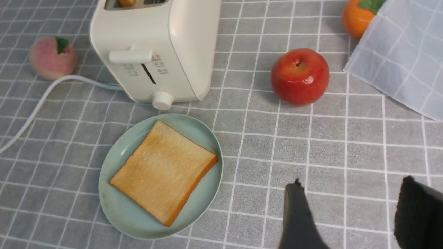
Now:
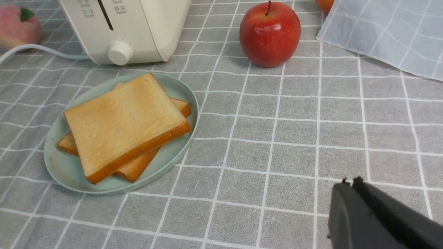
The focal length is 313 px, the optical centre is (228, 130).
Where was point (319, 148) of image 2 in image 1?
[347, 199]
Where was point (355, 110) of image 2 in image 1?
[378, 157]
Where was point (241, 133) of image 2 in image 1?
[278, 181]
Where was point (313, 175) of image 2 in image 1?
[342, 225]
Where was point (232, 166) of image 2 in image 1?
[272, 215]
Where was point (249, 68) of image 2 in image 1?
[279, 105]
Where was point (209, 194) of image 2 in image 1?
[256, 242]
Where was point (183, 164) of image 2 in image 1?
[231, 211]
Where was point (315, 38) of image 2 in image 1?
[342, 69]
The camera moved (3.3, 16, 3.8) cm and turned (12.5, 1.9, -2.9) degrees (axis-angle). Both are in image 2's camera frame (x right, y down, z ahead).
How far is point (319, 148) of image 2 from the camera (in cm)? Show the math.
Match in image 1: (347, 199)
Lens distortion: small
Without the rotation = (347, 199) rotated by (-12.5, -1.9, 2.9) degrees = (338, 280)
Disparity in y = 280 - 148 = 132 px
Pixels from centre = 280 - 130 = 150 px
Depth = (focal length · move down - pixels from centre · move ahead) / disparity = (313 · 16 - 150 · 3.8) / 132 = (5008 - 570) / 132 = 4438 / 132 = 33.6 cm
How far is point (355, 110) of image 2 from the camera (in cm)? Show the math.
Match in image 1: (378, 157)
Lens distortion: small
Without the rotation = (378, 157) rotated by (-12.5, -1.9, 2.9) degrees = (369, 235)
Disparity in y = 235 - 110 = 125 px
Pixels from centre = 235 - 130 = 105 px
Depth = (focal length · move down - pixels from centre · move ahead) / disparity = (313 · 16 - 105 · 3.8) / 125 = (5008 - 399) / 125 = 4609 / 125 = 36.9 cm
